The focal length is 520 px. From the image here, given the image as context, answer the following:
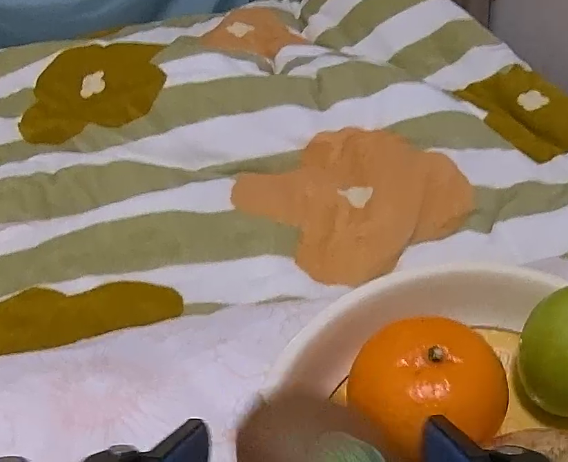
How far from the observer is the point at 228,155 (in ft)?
2.16

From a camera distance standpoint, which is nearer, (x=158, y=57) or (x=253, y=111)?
(x=253, y=111)

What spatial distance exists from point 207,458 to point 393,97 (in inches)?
25.62

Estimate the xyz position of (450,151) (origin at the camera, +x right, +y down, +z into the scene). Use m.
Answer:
(0.210, -0.106, 0.631)

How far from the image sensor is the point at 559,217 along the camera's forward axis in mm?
545

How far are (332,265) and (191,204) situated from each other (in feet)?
0.59

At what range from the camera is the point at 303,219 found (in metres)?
0.57

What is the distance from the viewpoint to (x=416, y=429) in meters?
0.16

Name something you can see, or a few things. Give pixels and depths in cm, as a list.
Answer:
- cream bowl (437, 284): 22.5 cm
- pink cloth (50, 385): 22.6 cm

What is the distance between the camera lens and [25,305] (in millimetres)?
510

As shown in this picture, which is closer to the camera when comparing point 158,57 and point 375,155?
point 375,155

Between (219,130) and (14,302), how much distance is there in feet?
1.10

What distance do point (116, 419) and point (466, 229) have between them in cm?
45.9

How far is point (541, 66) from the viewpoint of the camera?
109.2 cm

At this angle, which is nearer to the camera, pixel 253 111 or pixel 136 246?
pixel 136 246

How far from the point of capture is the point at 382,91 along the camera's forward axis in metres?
0.71

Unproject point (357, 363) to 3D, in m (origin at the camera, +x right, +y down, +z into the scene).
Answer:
(0.027, 0.048, 0.182)

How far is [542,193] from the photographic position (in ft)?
1.92
